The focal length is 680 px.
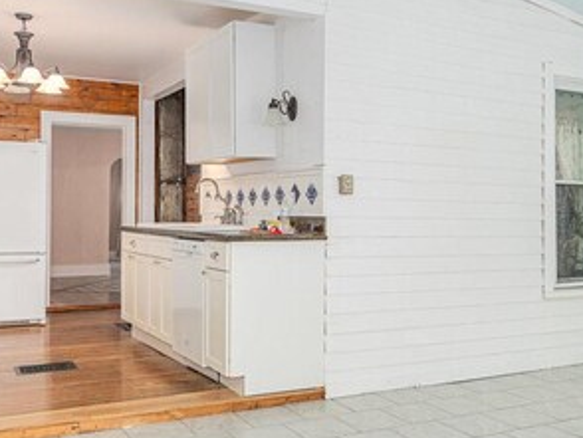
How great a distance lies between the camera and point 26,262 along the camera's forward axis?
6.15 meters

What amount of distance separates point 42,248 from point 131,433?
130 inches

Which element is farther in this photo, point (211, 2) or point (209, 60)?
point (209, 60)

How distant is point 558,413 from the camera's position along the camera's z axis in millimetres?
3819

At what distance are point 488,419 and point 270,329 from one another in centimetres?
128

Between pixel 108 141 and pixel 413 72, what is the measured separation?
297 inches

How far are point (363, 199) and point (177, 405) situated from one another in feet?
5.31

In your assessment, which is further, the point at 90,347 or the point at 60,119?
the point at 60,119

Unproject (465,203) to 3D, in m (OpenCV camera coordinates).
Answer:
(1.15, -0.11, 4.51)

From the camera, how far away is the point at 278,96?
455 centimetres

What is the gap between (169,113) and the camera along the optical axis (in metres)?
7.00

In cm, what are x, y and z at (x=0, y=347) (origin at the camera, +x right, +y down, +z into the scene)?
(-222, 98, 517)

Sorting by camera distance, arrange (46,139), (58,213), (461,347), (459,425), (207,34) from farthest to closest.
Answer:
(58,213) > (46,139) > (207,34) > (461,347) > (459,425)

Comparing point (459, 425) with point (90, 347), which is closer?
point (459, 425)

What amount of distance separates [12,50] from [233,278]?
145 inches

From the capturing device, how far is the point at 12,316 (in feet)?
20.0

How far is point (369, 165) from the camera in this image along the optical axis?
13.6ft

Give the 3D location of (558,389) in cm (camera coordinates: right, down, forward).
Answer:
(169, 108, 433)

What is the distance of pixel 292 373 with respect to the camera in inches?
156

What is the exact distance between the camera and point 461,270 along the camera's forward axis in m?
4.50

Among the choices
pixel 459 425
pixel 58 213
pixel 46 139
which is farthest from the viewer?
pixel 58 213

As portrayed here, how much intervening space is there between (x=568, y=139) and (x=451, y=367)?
2020mm

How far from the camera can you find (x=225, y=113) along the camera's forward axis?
4619mm
